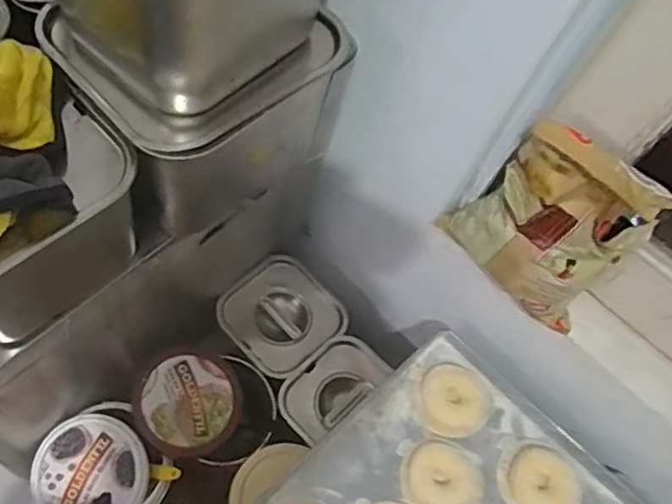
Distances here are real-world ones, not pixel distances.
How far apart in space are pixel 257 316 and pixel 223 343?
0.228ft

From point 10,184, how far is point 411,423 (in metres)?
0.451

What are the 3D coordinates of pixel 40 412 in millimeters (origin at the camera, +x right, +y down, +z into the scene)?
(-325, 177, 649)

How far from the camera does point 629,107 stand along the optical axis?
0.513 meters

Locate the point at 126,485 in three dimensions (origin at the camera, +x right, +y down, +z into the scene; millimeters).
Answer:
(-228, 252, 652)

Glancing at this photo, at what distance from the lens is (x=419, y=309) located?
820mm

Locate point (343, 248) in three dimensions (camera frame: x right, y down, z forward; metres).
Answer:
(0.002, -0.004, 0.823)

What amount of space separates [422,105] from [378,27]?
0.077 metres

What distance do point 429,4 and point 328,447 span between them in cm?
41.3

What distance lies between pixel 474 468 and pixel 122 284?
385 millimetres

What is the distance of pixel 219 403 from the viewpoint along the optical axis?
0.714 meters

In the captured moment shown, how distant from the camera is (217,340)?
0.841 metres

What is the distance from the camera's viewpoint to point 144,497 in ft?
2.154

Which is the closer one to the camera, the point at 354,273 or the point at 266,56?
the point at 266,56

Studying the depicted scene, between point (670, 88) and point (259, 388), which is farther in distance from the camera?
point (259, 388)

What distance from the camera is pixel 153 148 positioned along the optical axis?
0.427 meters

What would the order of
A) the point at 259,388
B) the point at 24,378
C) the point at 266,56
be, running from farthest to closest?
the point at 259,388, the point at 24,378, the point at 266,56

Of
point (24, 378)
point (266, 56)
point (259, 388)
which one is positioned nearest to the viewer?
point (266, 56)

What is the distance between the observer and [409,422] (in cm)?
66.2

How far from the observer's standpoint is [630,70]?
0.492 m

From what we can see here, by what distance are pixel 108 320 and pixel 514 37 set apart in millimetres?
415

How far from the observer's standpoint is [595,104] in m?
0.523
